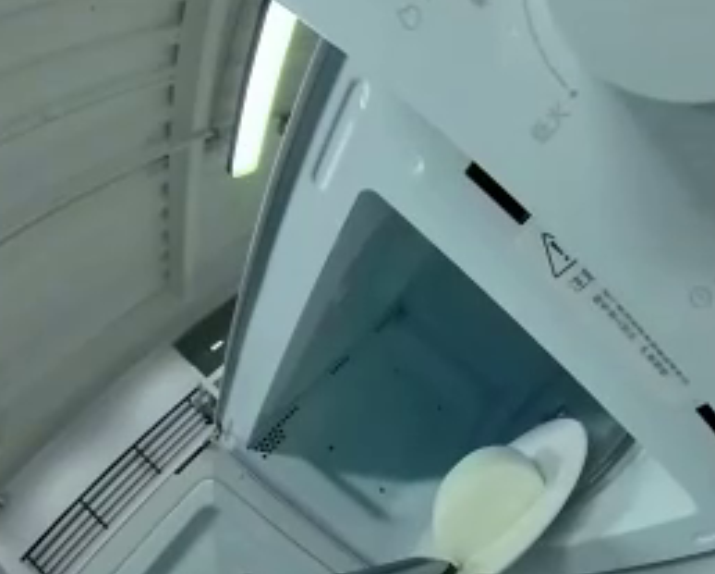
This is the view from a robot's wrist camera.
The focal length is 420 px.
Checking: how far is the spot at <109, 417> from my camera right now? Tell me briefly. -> The distance from the camera to the spot at <109, 417> is 408.2 cm.
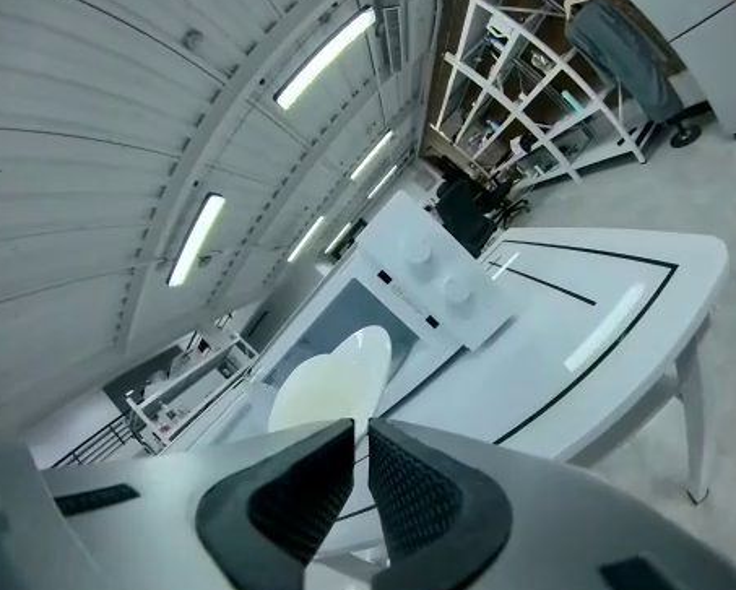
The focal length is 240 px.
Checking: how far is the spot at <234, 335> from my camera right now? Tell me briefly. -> The distance from the camera to the spot at <234, 335> is 376.4 cm.
